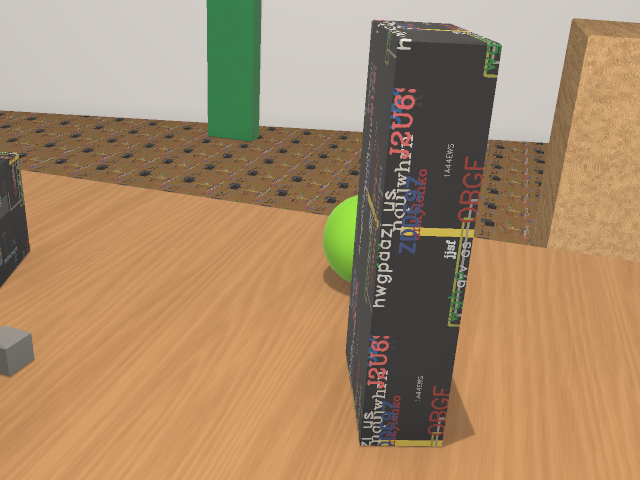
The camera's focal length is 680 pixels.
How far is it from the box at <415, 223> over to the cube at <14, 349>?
21.4 centimetres
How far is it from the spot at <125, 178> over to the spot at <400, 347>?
249.2 centimetres
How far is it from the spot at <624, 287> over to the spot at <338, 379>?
24.4 centimetres
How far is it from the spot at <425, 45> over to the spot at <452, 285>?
9.7 centimetres
